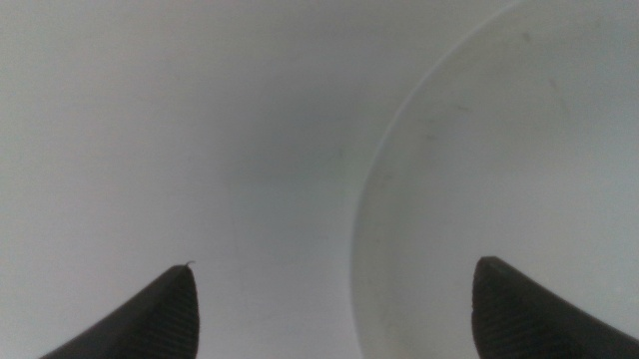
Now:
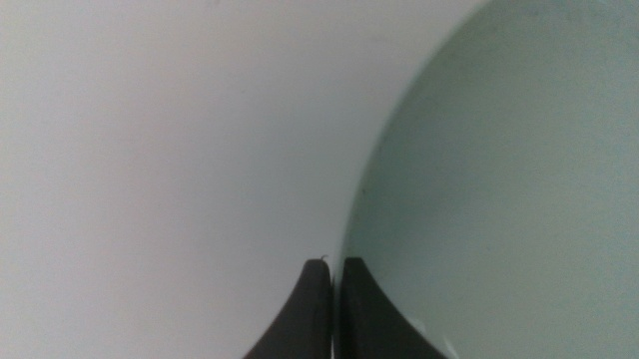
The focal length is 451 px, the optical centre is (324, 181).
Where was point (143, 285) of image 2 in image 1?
out of view
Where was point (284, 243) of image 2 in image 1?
out of view
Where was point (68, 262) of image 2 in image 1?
out of view
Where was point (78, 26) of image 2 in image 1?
out of view
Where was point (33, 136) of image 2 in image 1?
out of view
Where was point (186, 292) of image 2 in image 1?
out of view
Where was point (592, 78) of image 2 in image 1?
out of view
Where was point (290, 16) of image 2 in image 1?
out of view
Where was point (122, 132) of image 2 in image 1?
out of view
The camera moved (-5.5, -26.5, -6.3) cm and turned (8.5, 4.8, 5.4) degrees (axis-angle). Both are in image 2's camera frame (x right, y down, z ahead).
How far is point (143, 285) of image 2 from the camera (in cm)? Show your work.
Same point in image 1: out of view, so can't triangulate
Depth by eye ≈ 19.4 cm
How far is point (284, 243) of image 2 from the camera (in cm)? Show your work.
Same point in image 1: out of view, so can't triangulate
Depth by eye ≈ 20.3 cm
